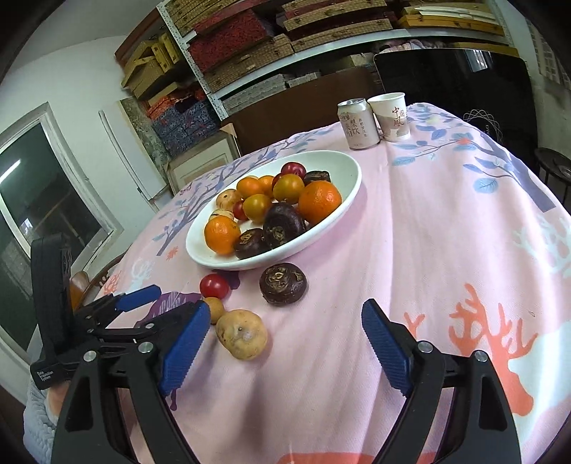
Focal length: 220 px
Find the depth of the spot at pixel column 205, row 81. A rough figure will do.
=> about 97 centimeters
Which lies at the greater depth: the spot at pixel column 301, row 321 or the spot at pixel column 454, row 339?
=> the spot at pixel column 301, row 321
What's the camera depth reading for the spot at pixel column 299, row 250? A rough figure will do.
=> about 21 centimeters
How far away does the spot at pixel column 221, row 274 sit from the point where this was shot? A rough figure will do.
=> about 26 centimeters
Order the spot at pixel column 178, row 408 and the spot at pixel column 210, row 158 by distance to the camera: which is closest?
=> the spot at pixel column 178, row 408
